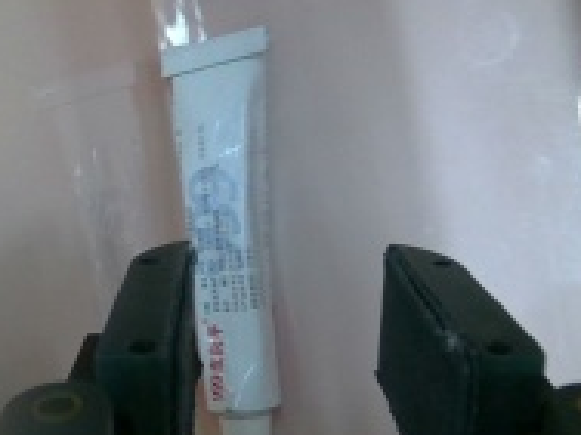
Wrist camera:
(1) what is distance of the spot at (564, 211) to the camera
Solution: Approx. 0.193 metres.
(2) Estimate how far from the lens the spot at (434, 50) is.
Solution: Approx. 0.200 metres.
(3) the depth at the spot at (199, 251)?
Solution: Approx. 0.195 metres.
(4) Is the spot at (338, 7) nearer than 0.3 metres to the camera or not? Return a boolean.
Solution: True
